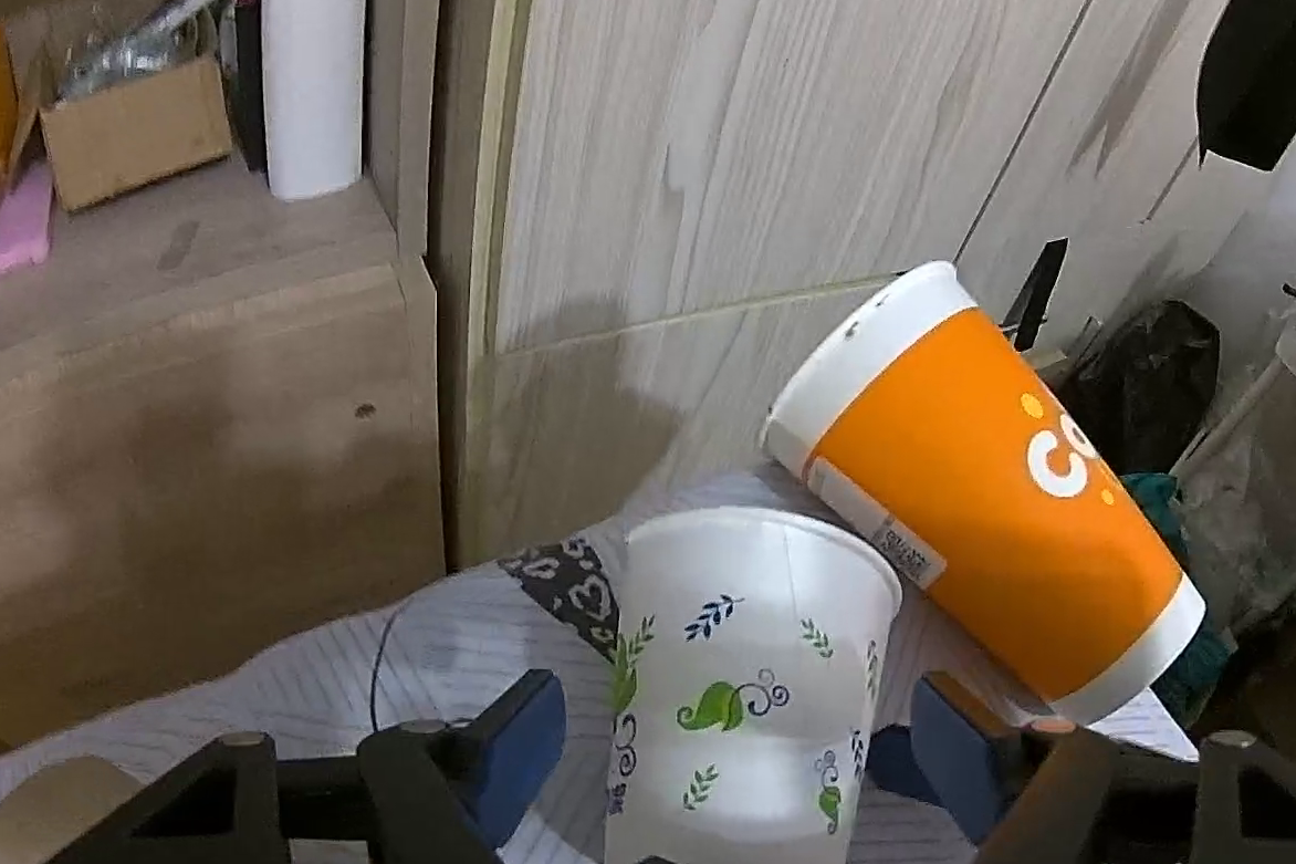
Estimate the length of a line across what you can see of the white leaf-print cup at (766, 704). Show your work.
Actual size ~ 5.7 cm
Endpoints: (610, 673), (872, 726)
Size in pixels = sqrt((872 - 610)**2 + (726 - 673)**2) = 267 px
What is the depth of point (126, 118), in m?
0.338
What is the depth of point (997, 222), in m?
0.613
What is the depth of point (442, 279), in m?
0.436
